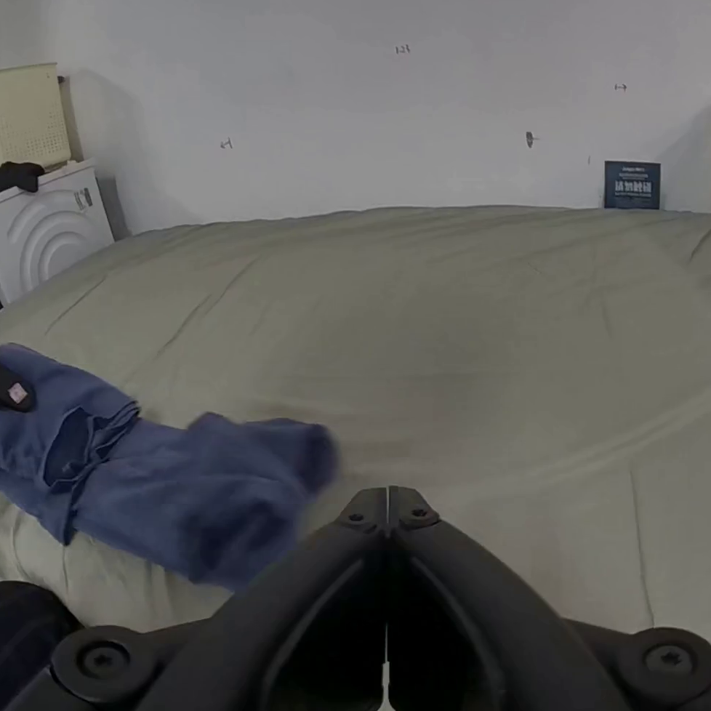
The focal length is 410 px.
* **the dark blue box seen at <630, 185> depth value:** 104.1 cm.
